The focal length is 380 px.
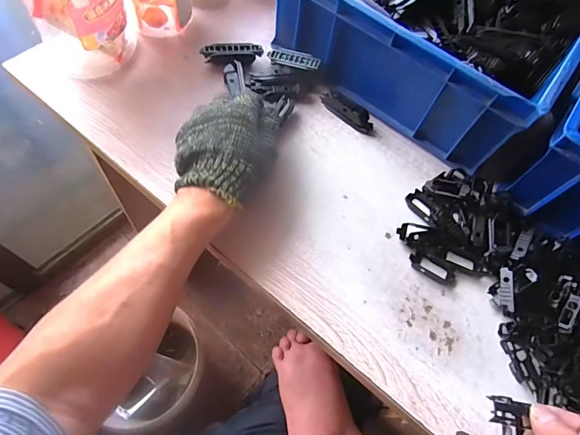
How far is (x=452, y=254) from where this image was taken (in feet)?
1.409

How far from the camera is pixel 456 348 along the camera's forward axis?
0.378 metres

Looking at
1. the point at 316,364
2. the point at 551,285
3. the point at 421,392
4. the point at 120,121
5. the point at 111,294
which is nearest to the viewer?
the point at 111,294

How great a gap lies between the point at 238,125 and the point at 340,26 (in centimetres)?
18.0

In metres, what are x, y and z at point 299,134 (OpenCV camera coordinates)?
(0.012, -0.102, 0.468)

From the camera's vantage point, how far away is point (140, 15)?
1.577 feet

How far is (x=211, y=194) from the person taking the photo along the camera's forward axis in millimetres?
351

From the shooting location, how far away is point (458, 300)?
40.2 centimetres

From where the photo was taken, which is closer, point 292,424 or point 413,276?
point 413,276

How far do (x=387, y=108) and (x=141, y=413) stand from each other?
851mm

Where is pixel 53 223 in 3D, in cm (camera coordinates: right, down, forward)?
(-67.1, 1.6, 107.8)

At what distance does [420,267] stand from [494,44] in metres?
0.266

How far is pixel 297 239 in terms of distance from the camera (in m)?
0.412

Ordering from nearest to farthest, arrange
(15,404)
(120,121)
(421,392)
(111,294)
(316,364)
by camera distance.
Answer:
(15,404) → (111,294) → (421,392) → (120,121) → (316,364)

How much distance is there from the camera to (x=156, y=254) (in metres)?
0.329

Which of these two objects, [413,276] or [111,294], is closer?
[111,294]

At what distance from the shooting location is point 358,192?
445mm

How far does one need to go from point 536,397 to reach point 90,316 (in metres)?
0.402

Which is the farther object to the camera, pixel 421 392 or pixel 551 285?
pixel 551 285

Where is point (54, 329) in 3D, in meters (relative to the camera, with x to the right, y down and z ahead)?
(-0.178, 0.084, 0.287)

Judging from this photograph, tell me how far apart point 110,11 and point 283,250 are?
331 mm

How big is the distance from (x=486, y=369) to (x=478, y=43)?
355mm

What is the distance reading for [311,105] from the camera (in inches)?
19.67
